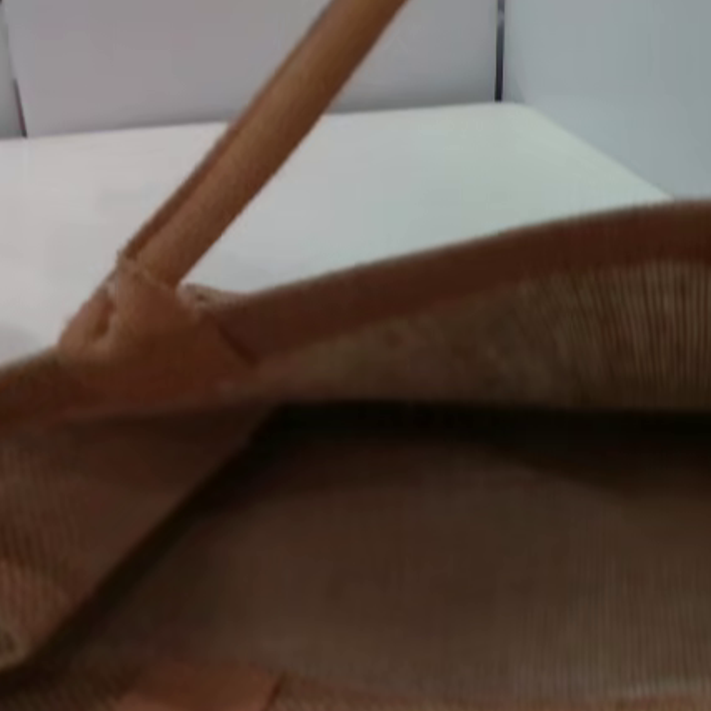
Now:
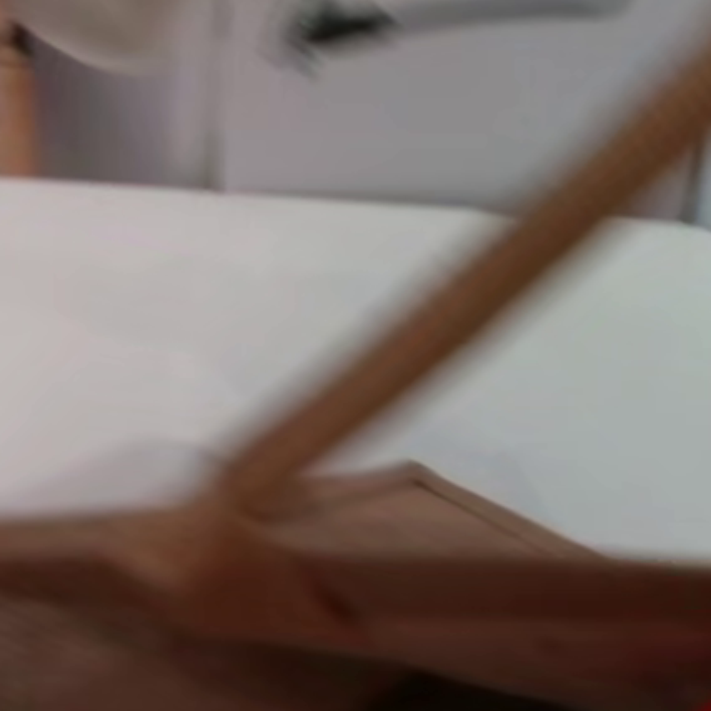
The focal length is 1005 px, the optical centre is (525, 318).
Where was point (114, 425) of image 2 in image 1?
out of view
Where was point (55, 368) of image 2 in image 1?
out of view
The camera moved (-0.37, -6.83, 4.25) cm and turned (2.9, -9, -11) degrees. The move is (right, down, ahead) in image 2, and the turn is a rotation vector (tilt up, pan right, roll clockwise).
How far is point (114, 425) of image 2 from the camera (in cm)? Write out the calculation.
In image 1: out of view, so can't triangulate
Depth ~ 49.6 cm
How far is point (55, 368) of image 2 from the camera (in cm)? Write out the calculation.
In image 1: out of view, so can't triangulate
Depth ~ 53.9 cm
